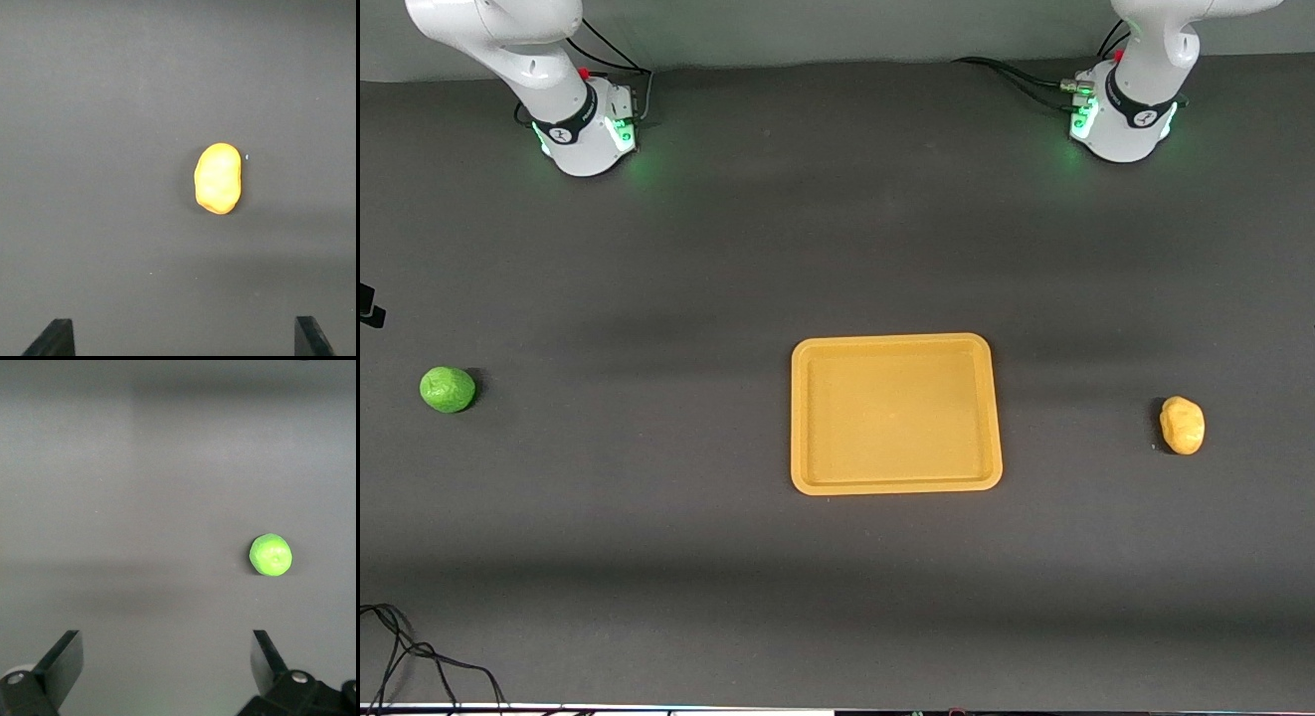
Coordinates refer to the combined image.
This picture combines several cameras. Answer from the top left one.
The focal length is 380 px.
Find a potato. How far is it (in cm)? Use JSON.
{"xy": [218, 178], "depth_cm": 48.4}
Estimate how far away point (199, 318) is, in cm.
57.8
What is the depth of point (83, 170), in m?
0.531
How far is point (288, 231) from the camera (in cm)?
55.0
